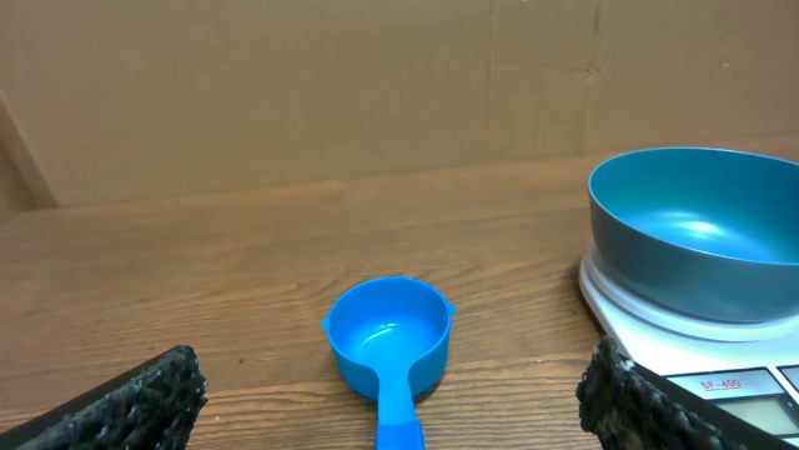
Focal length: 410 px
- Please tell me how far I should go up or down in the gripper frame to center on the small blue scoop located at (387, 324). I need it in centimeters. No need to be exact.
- Down by 14 centimeters.
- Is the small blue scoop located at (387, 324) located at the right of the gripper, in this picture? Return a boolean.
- False
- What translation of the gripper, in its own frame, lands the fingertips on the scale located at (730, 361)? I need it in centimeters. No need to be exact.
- Right by 21 centimeters, down by 12 centimeters, forward by 12 centimeters.
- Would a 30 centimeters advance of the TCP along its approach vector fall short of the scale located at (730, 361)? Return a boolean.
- False
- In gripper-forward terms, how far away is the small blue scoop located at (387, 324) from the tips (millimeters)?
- 184 millimeters.
